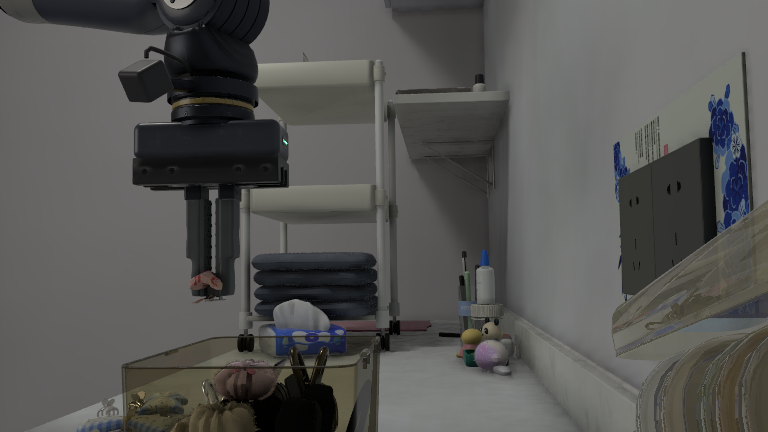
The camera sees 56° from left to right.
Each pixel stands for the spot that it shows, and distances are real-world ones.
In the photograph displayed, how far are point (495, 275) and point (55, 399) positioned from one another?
1413 millimetres

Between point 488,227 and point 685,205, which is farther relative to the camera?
point 488,227

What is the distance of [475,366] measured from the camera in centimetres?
110.8

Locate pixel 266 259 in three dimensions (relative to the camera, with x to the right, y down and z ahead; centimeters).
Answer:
(-21.2, 7.9, 130.5)

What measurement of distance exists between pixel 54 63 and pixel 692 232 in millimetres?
2344

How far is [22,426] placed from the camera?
2.24 m

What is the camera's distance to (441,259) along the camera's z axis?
7.132 ft

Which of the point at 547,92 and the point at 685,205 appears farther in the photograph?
the point at 547,92

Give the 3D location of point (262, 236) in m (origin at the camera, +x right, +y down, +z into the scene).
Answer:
(-0.374, 0.063, 2.223)

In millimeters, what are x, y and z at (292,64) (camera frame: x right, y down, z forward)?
(-175, -290, 1382)

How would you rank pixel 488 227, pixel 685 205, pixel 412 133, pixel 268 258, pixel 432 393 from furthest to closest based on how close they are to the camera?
pixel 488 227 > pixel 412 133 > pixel 268 258 > pixel 432 393 > pixel 685 205

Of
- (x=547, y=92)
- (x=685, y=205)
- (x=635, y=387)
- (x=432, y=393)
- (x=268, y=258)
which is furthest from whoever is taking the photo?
(x=268, y=258)

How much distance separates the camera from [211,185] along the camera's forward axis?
557 mm

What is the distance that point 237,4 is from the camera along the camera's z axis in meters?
0.55

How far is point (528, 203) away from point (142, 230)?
1468mm

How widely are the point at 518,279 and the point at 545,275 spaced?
0.36m

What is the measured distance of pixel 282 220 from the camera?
1577mm

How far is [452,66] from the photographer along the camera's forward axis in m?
2.21

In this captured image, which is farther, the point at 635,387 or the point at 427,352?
the point at 427,352

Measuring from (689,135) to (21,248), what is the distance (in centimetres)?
230.0

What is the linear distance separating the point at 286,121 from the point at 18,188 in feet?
3.70

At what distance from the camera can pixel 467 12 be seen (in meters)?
2.22

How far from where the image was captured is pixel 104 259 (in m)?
2.26
